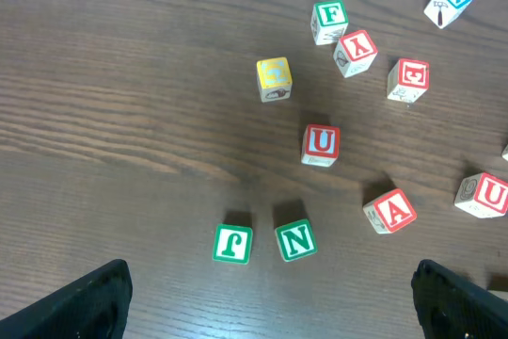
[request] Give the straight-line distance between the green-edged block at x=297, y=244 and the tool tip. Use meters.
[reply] Approximately 0.165 meters.
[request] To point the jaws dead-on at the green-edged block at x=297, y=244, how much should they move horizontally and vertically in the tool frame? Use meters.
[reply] Right by 0.025 meters / down by 0.096 meters.
